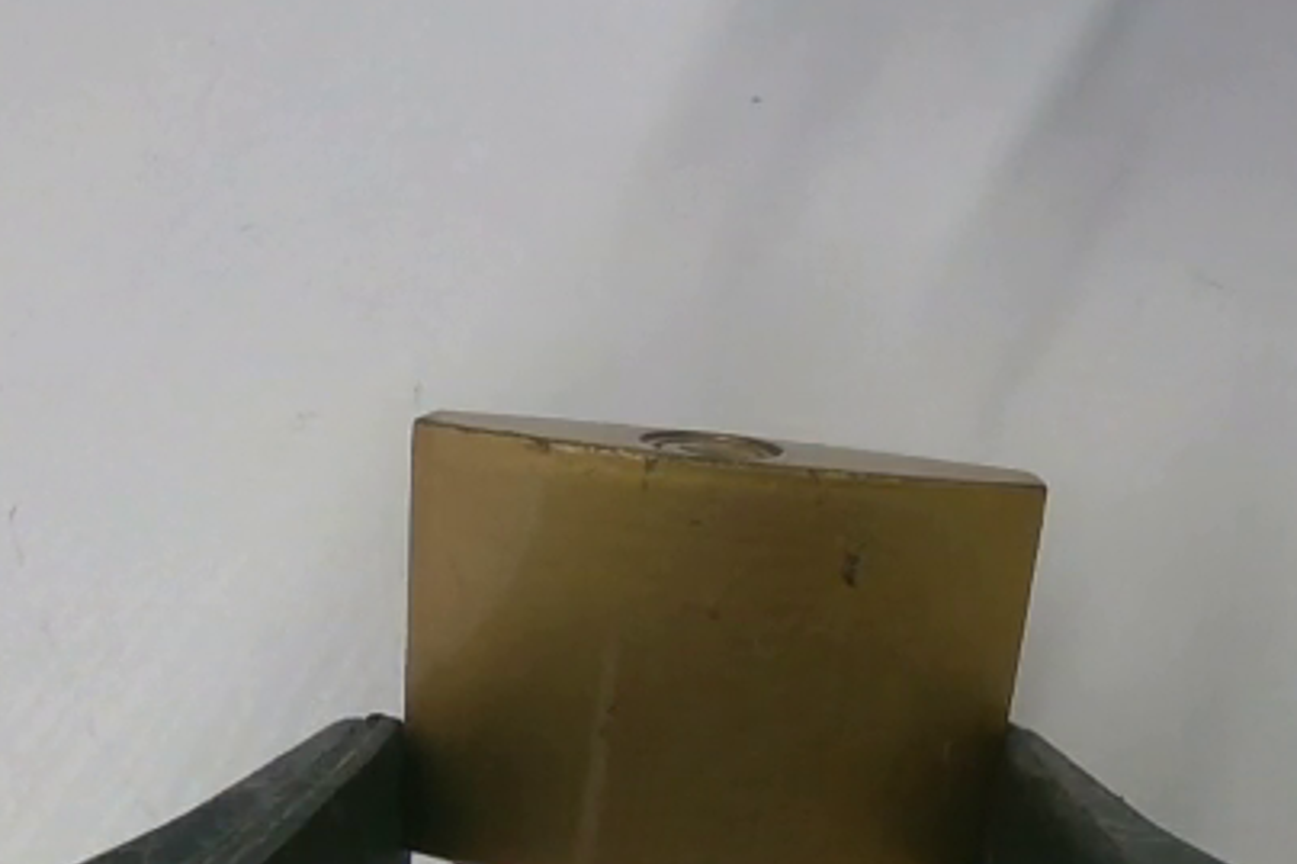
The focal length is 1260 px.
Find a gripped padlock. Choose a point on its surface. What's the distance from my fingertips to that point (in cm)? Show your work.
Where the fingertips would meet: pixel (697, 746), depth ≈ 15.0 cm
Gripped padlock: pixel (717, 669), depth ≈ 12.9 cm
Forward = object depth − fingertip depth = 12.9 − 15.0 = -2.1 cm
Right of the fingertips ≈ 0.3 cm
Down from the fingertips ≈ -1.0 cm
Distance = √(forward² + right² + down²) = √((-2.1)² + 0.3² + (-1.0)²) = 2.3 cm
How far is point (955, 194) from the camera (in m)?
0.24
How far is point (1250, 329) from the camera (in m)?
0.23
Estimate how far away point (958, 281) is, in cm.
23.9
